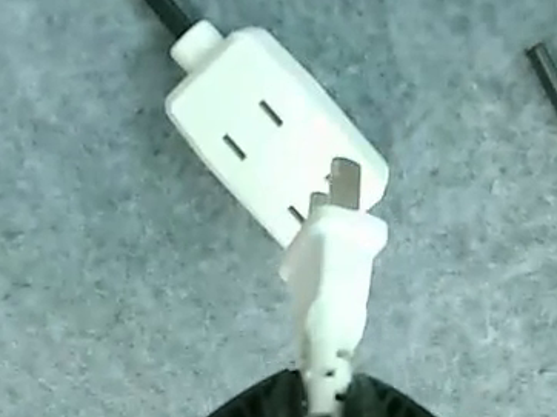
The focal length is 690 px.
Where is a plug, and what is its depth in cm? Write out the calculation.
Pixel: (262, 125)
Edges: (214, 174), (318, 85)
Apparent size = sqrt((318 - 214)^2 + (174 - 85)^2) = 137 px
Physical size: about 3.1 cm
Depth = focal length * physical size / apparent size = 690 * 3.1 / 137 = 15.6 cm
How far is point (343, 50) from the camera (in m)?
0.163
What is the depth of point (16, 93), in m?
0.168
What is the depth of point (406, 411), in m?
0.115
